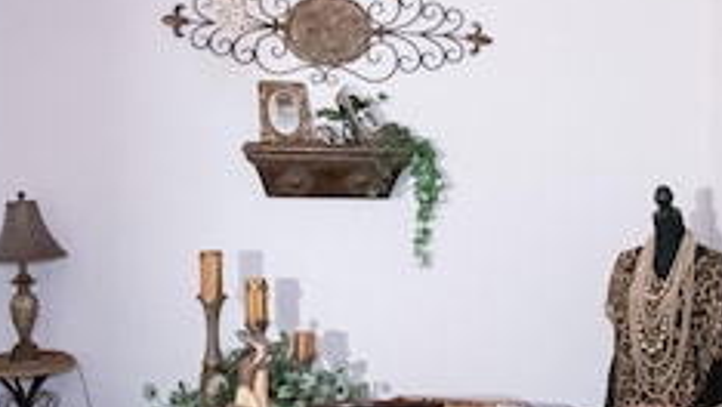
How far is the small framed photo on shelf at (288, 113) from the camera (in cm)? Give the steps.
Edge pixels: (285, 79), (285, 140)
Real size ≈ 22.3 cm
Apparent size = 140 - 79 = 61 px
Focal length ≈ 900 px
Distance = focal length · real size / apparent size = 900 · 22.3 / 61 = 329.0 cm
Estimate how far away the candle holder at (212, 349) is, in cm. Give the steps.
Edge pixels: (214, 297), (214, 388)
Real size ≈ 30.5 cm
Apparent size = 388 - 297 = 91 px
Distance = focal length · real size / apparent size = 900 · 30.5 / 91 = 301.6 cm
